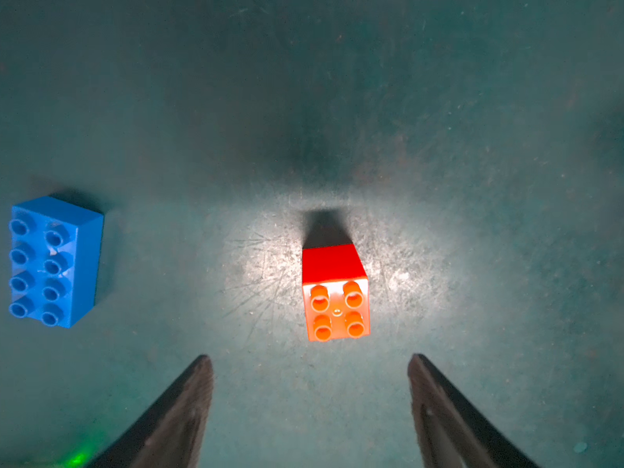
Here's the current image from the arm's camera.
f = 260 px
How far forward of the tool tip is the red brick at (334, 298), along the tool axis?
3.6 cm

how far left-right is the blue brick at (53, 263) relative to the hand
Left 13.8 cm

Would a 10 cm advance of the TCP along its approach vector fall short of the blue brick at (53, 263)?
No

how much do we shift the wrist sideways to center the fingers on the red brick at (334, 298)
Right 1.1 cm

